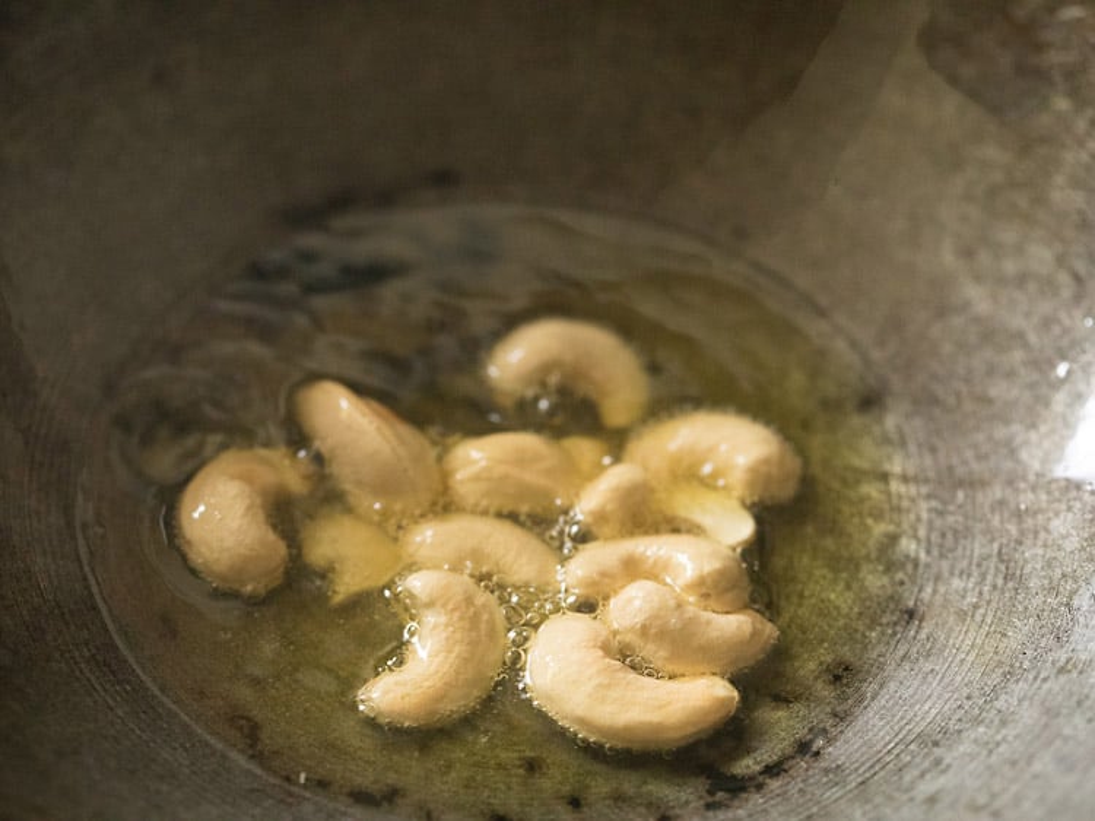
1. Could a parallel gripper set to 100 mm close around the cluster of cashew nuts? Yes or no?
yes
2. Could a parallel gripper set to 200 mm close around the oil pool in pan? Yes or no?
yes
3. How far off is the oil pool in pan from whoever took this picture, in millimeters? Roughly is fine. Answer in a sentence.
The oil pool in pan sits about 281 mm away.
